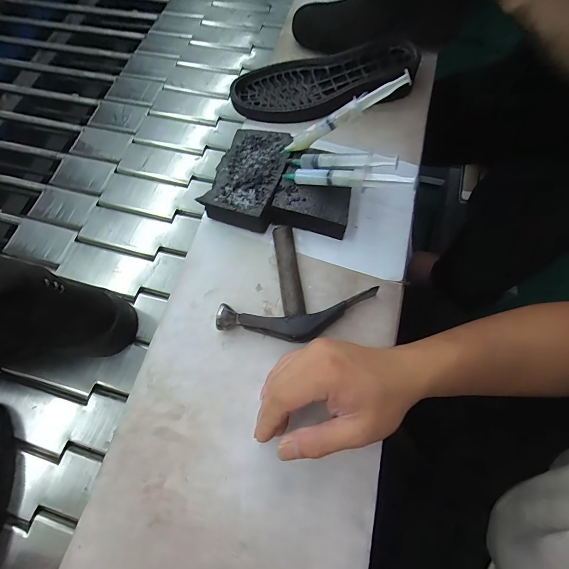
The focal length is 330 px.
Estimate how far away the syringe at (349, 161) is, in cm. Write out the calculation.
Edge pixels: (288, 161), (398, 161)
True size: about 12.1 cm
Size in the image = 398 - 288 = 110 px
Distance from the camera = focal length * true size / size in the image = 330 * 12.1 / 110 = 36.3 cm
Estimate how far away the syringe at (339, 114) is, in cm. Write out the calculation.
Edge pixels: (283, 154), (409, 74)
True size: about 16.7 cm
Size in the image = sqrt((409 - 283)^2 + (154 - 74)^2) = 149 px
Distance from the camera = focal length * true size / size in the image = 330 * 16.7 / 149 = 37.0 cm
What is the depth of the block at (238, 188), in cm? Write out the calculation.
Edge pixels: (255, 130), (228, 225)
True size: about 12.0 cm
Size in the image = sqrt((255 - 228)^2 + (225 - 130)^2) = 99 px
Distance from the camera = focal length * true size / size in the image = 330 * 12.0 / 99 = 40.0 cm
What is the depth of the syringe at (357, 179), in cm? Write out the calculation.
Edge pixels: (283, 177), (416, 180)
True size: about 14.3 cm
Size in the image = sqrt((416 - 283)^2 + (180 - 177)^2) = 133 px
Distance from the camera = focal length * true size / size in the image = 330 * 14.3 / 133 = 35.5 cm
